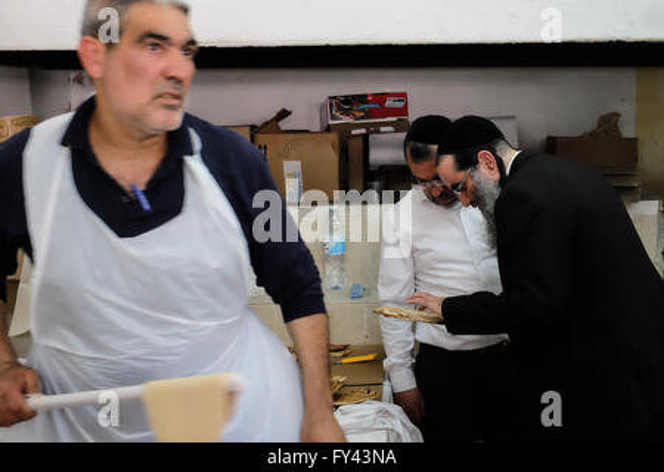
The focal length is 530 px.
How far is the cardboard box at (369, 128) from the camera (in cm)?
230.9
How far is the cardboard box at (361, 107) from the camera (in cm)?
232.0
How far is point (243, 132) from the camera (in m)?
2.201
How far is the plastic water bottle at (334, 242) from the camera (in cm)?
239.3
